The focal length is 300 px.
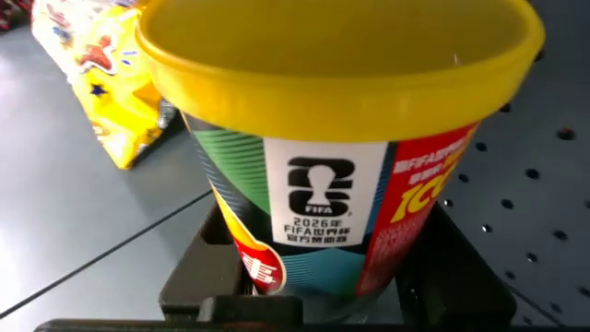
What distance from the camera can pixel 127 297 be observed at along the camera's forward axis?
9.47 inches

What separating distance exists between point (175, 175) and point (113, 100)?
104 millimetres

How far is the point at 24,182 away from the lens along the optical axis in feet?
1.074

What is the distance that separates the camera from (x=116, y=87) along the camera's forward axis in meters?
0.319

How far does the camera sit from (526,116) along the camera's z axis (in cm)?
14.3

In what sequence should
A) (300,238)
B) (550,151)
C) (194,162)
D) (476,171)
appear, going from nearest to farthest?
(300,238) → (550,151) → (476,171) → (194,162)

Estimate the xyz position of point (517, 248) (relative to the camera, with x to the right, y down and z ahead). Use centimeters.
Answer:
(13.1, 4.9, 17.9)

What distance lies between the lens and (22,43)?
0.589 metres

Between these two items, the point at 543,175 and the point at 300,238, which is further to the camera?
the point at 543,175

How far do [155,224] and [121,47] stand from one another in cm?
18.1

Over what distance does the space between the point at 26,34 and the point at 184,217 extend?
25.12 inches

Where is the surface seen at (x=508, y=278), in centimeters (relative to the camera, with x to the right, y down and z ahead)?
(13.7, 7.3, 19.5)

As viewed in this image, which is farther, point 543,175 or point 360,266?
point 543,175

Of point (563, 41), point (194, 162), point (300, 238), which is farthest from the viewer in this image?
point (194, 162)

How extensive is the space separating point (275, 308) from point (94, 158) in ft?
1.226

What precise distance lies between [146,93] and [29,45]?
1.526ft

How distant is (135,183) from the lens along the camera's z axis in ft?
1.066

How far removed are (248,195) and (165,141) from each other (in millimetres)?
351

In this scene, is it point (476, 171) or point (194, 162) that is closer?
point (476, 171)

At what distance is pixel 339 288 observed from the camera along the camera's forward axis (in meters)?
0.077

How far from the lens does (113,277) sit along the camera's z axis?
252mm

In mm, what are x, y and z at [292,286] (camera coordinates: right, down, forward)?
(-1, 31, 77)

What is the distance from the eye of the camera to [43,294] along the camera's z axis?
24.2cm
